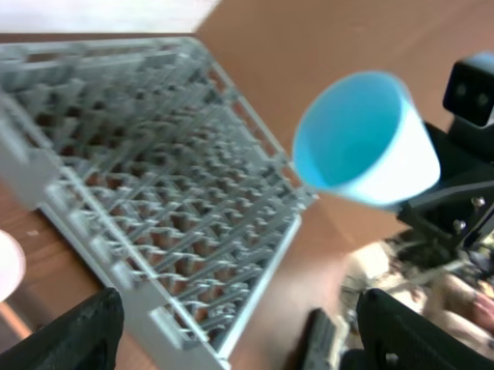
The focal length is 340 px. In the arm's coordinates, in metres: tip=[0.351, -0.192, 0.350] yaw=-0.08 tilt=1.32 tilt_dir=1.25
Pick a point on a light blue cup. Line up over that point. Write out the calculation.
Light blue cup: pixel (368, 141)
Spot straight below the gripper: below the picture
Error right in the picture ≈ 0.086 m
Error up in the picture ≈ 0.127 m
Picture right, in the arm's axes = (cos(yaw), sin(yaw)) = (cos(-0.08), sin(-0.08)) = (0.997, -0.080)
Picture up, in the arm's axes = (-sin(yaw), cos(yaw)) = (0.080, 0.997)
Move = error right × picture right + error up × picture up = 0.086 × (0.997, -0.080) + 0.127 × (0.080, 0.997) = (0.096, 0.120) m
New position = tip + move = (0.351, -0.192) + (0.096, 0.120) = (0.447, -0.072) m
Distance to move = √(0.096² + 0.120²) = 0.154 m
Lined up before the move (within 0.02 m)? 0.154 ≥ 0.02, so no
